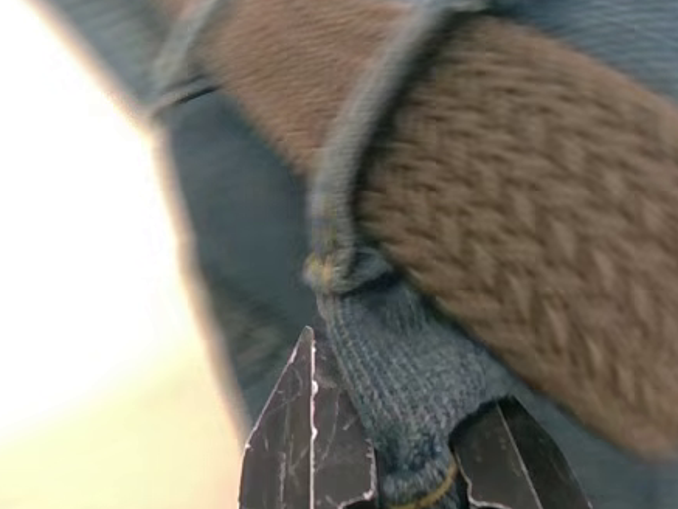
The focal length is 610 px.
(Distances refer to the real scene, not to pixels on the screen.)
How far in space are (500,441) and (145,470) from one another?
100mm

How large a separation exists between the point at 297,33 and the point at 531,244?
5.5 centimetres

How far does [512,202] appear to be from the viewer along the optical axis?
0.233 ft

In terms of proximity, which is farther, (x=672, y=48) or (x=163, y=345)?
(x=163, y=345)

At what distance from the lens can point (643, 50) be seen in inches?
3.06

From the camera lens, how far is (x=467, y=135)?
0.243 ft

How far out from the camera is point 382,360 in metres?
0.07

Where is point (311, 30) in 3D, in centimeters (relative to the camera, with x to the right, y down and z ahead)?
(-0.5, -3.6, 9.8)

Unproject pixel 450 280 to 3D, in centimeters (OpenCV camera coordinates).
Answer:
(1.3, 0.3, 7.2)

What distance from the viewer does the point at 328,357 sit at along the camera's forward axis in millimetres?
75

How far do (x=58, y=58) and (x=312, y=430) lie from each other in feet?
0.66

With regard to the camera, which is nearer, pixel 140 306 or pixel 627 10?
pixel 627 10

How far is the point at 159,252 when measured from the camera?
0.17m

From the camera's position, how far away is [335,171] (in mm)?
79

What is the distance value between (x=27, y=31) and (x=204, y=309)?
0.498 ft

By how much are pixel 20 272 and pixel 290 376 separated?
0.12m

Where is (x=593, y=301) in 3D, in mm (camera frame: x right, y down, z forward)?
(29, 5, 69)

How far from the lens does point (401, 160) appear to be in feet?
0.25

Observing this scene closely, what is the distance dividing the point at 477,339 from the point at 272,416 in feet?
0.09

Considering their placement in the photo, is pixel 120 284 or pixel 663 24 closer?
pixel 663 24

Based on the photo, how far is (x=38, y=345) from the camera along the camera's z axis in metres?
0.15
